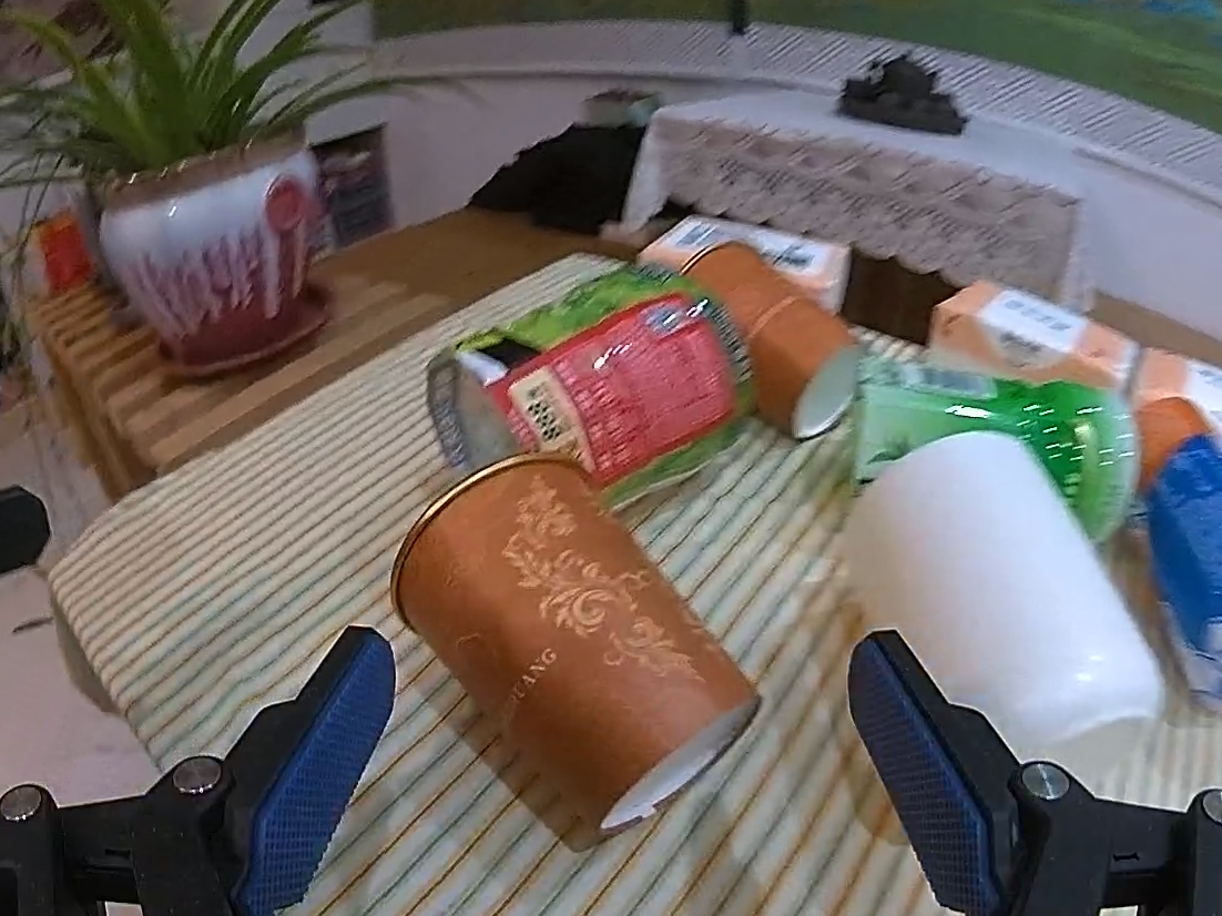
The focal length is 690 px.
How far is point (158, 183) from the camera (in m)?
0.31
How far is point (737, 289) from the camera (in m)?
0.30
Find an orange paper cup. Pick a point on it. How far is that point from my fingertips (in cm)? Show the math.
Where the fingertips would meet: pixel (624, 639), depth ~ 12.9 cm
Orange paper cup: pixel (562, 631), depth ~ 15.3 cm
Ahead = object depth - fingertip depth = 15.3 - 12.9 = 2.4 cm
Right of the fingertips ~ -1.4 cm
Down from the fingertips ~ 0.5 cm
Distance = sqrt(ahead**2 + right**2 + down**2) = sqrt(2.4**2 + (-1.4)**2 + 0.5**2) = 2.8 cm
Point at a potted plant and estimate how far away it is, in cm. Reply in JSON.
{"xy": [186, 145], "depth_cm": 34.9}
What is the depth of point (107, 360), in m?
0.46
